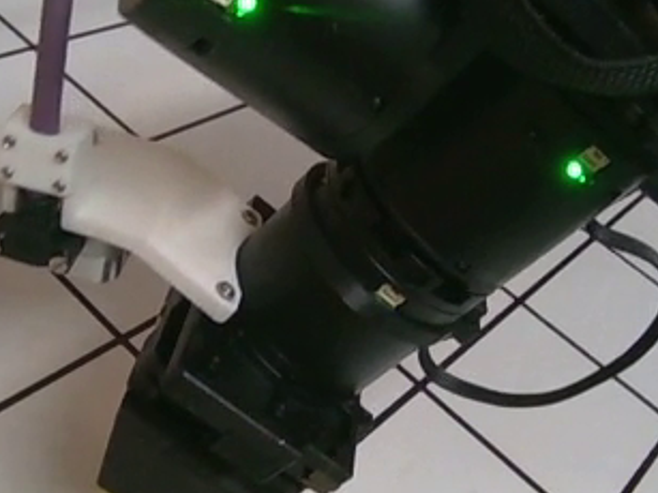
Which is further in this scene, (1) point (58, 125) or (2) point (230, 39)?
(1) point (58, 125)

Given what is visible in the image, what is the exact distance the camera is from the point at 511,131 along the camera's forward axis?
19.3 centimetres

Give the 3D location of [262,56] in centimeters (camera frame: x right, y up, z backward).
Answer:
(-1.4, 3.8, -17.5)

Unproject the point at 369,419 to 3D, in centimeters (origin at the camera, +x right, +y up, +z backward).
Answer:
(1.2, -5.2, -25.2)

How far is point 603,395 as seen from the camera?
44.1 cm

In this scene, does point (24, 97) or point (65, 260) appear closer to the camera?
point (65, 260)

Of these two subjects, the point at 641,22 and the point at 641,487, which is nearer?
the point at 641,22

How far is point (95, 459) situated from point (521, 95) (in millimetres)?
216

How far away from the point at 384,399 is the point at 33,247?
0.675ft

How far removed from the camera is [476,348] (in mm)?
435

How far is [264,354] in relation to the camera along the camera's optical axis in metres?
0.233

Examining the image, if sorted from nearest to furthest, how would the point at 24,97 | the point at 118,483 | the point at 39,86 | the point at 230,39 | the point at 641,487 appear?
the point at 230,39, the point at 39,86, the point at 118,483, the point at 641,487, the point at 24,97

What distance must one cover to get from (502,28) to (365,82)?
0.095 feet

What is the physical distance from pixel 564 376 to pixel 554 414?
2.9 centimetres

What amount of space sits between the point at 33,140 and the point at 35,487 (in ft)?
0.494

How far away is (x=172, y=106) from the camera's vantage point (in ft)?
1.640

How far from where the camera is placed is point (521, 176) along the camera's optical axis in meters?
0.197

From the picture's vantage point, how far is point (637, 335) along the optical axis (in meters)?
0.486

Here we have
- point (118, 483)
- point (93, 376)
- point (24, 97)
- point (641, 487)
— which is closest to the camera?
point (118, 483)

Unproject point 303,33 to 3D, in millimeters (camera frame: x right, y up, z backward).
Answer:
(-5, 42, -172)

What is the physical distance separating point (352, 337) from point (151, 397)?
6.0 centimetres

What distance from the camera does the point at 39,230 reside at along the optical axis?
0.737 ft

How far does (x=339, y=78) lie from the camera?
0.179m
